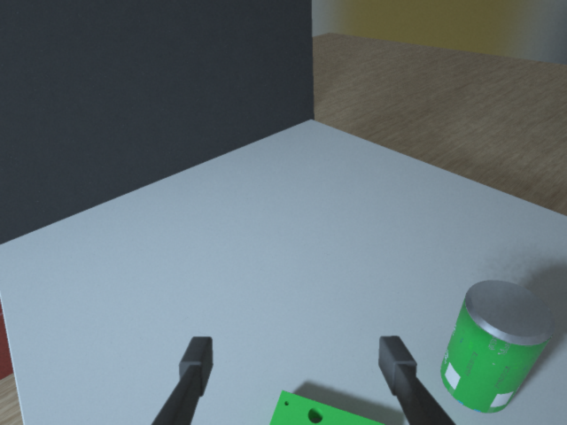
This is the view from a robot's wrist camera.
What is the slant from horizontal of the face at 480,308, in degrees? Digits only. 1
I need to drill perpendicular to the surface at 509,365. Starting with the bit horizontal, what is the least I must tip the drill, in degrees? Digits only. 0
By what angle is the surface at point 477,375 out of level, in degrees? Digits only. 90
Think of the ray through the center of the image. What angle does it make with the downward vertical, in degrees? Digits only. 53
